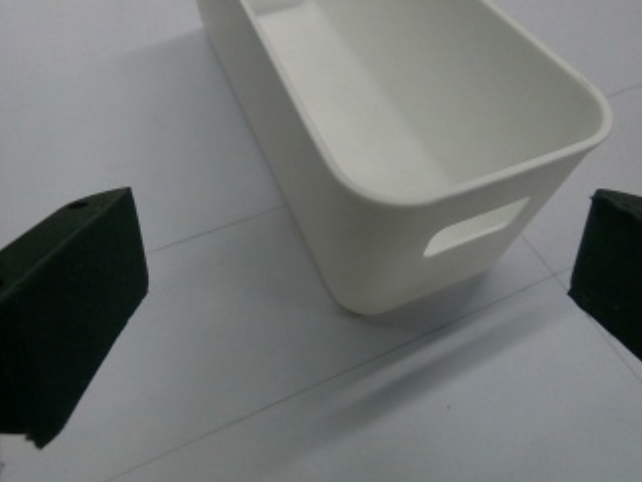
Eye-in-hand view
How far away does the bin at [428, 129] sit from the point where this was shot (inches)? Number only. 9.6
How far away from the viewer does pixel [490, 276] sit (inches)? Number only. 8.3
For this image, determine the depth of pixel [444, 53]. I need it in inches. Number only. 8.3
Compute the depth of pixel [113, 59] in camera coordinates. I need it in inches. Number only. 12.1
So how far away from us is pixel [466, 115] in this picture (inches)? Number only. 8.2
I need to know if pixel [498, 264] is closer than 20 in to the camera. Yes
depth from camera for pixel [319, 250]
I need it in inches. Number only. 7.3
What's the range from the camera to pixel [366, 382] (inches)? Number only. 7.3
